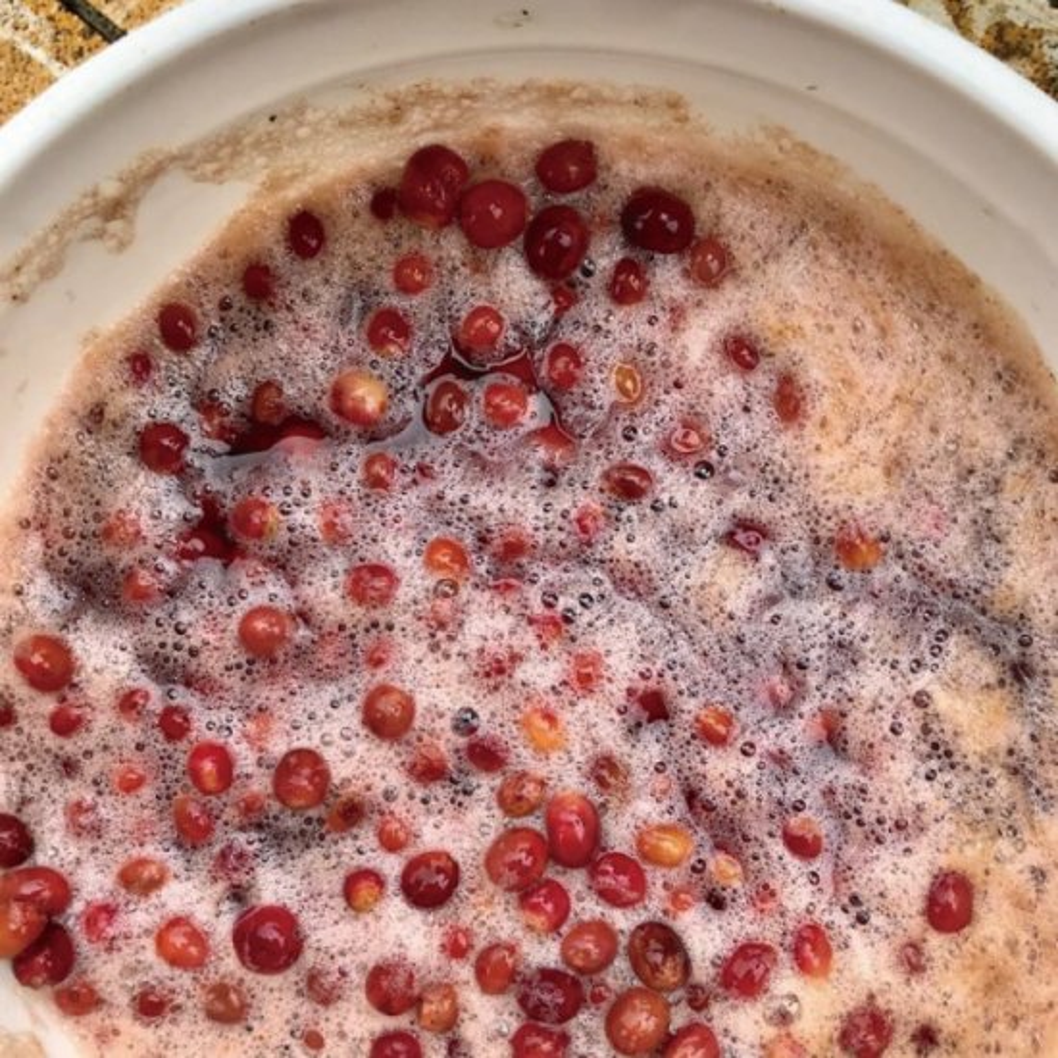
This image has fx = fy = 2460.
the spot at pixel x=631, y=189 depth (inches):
20.6
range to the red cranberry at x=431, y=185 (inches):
20.3
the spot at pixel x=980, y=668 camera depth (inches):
20.9
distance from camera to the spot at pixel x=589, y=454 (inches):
21.0
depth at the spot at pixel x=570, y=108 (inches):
20.1
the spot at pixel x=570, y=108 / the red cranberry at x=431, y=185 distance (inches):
1.3
